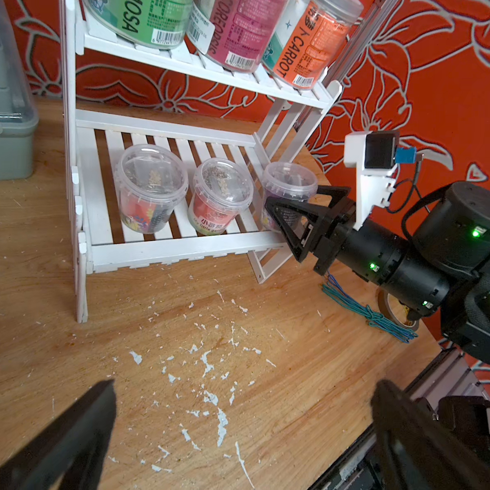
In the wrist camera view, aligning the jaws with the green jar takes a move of 7cm left and 13cm up.
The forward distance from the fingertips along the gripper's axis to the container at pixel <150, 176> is 21cm.
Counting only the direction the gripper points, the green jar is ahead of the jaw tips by 20cm.
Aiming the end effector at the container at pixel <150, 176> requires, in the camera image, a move up.
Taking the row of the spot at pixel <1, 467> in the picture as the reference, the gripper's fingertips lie above it.
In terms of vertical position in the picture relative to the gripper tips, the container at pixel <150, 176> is further up.
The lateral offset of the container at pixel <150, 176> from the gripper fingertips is 9cm left.
